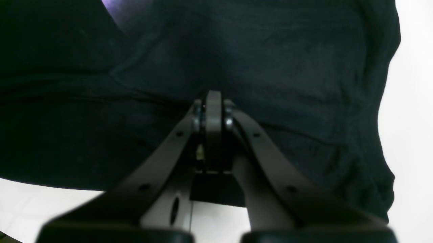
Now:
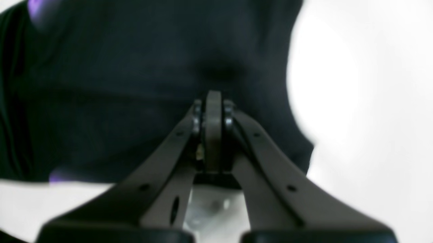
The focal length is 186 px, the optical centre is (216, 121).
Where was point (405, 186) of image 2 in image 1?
[405, 217]
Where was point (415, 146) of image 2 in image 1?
[419, 181]
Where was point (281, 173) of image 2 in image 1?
on the gripper
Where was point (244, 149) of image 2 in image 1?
on the gripper
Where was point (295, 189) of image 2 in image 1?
on the gripper
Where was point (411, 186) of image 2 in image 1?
[411, 218]
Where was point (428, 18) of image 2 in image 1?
out of view
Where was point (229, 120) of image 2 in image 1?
on the gripper
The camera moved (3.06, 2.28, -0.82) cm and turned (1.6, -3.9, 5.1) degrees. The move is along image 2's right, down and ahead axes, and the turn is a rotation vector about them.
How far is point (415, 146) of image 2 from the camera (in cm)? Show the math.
In image 1: (419, 181)
Lens distortion: too large to triangulate
Estimated depth ≈ 17.6 cm
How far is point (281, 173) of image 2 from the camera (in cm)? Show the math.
In image 1: it moves with the camera, so can't triangulate
Estimated depth ≈ 6.4 cm
